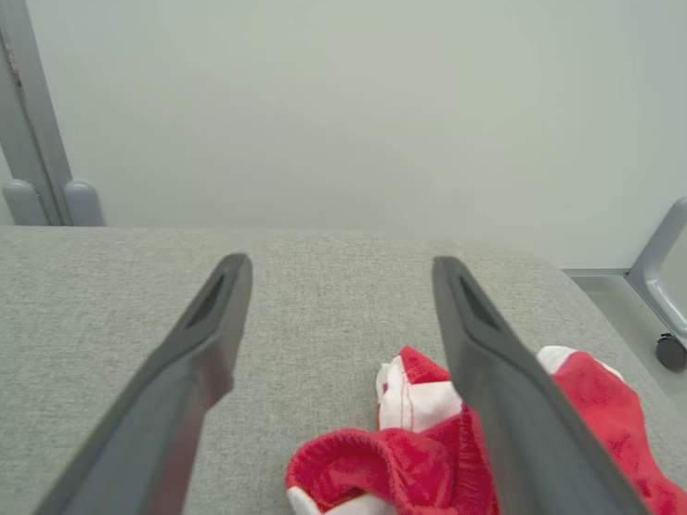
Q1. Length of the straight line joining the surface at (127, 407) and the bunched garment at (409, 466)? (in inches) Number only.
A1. 6.0

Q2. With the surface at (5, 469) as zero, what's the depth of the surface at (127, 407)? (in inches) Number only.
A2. -5.0

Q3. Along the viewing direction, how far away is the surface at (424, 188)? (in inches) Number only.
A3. 26.9

